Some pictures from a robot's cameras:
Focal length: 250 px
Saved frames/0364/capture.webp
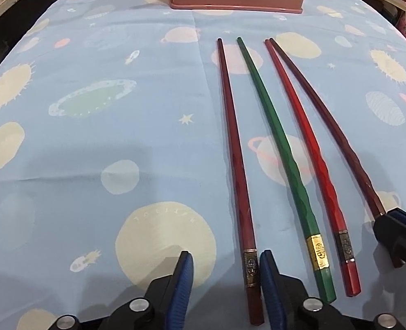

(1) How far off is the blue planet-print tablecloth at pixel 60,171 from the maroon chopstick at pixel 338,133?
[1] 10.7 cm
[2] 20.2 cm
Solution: 2
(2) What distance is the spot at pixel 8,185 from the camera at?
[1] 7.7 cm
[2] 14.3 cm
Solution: 2
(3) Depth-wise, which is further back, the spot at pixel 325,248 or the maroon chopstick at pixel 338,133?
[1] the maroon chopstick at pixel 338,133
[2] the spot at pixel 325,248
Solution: 1
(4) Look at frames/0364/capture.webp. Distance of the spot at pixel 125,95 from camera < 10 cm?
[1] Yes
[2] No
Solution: 2
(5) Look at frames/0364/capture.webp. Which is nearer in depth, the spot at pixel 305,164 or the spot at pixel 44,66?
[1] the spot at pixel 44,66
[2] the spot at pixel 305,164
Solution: 2
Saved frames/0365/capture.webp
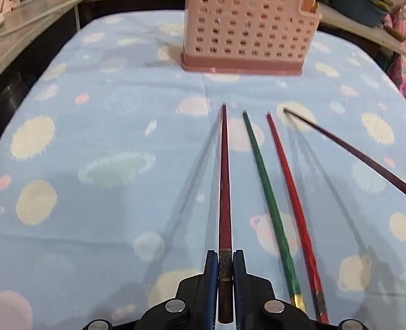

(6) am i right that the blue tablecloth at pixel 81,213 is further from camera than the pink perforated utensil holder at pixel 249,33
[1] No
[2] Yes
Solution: 1
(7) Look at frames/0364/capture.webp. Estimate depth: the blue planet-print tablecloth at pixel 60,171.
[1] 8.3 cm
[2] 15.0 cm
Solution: 2
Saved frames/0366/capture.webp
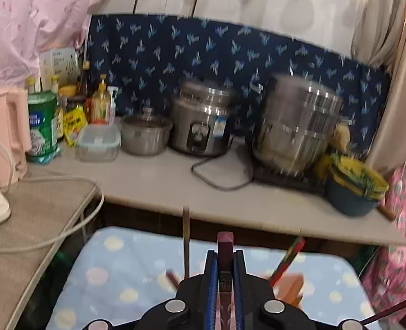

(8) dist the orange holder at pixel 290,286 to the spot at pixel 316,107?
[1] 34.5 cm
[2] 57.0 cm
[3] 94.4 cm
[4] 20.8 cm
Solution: 2
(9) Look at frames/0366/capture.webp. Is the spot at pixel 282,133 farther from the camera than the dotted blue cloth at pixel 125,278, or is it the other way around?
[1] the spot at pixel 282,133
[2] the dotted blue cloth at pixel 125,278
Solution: 1
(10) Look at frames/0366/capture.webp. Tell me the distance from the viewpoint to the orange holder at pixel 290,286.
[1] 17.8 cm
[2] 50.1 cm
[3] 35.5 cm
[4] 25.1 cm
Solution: 3
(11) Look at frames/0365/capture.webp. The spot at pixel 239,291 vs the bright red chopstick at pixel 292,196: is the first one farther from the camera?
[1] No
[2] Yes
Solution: 1
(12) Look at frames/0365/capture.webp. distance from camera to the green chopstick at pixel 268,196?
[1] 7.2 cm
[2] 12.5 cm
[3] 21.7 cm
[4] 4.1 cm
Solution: 3
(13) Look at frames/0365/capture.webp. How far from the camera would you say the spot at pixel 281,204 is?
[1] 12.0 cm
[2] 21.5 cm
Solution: 2
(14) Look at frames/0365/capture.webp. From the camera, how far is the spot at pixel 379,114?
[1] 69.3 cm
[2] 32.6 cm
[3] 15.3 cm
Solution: 2
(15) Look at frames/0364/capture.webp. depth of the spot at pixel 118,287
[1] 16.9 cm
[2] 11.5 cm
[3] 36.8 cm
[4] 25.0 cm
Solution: 2
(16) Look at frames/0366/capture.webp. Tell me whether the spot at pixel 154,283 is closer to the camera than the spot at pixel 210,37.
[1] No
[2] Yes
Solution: 2
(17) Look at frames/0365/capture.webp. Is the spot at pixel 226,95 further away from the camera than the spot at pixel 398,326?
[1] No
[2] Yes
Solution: 2
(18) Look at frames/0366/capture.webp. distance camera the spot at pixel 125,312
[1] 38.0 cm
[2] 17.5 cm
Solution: 1
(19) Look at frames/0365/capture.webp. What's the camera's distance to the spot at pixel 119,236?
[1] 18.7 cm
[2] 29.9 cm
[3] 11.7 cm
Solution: 1
